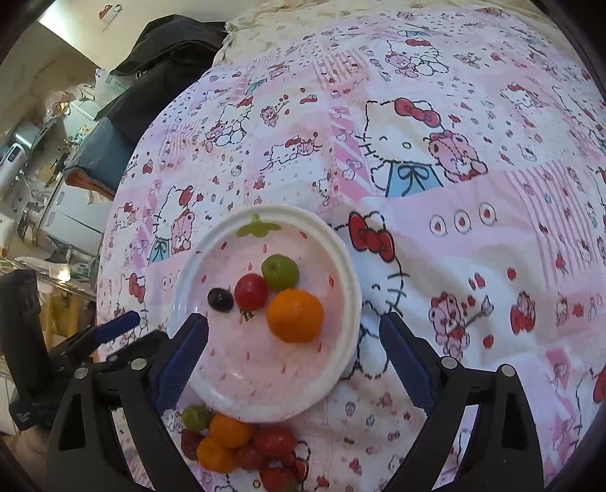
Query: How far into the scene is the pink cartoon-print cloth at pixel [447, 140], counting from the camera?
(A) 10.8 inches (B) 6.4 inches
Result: B
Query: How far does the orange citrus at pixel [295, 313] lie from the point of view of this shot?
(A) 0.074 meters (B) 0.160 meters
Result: B
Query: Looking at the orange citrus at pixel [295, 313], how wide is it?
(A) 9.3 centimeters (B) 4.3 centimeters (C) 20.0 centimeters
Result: B
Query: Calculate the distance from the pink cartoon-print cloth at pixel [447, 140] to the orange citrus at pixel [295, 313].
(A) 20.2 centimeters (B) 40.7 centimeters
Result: A
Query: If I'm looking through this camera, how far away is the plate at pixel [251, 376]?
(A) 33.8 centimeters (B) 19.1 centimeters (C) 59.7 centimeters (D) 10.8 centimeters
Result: B
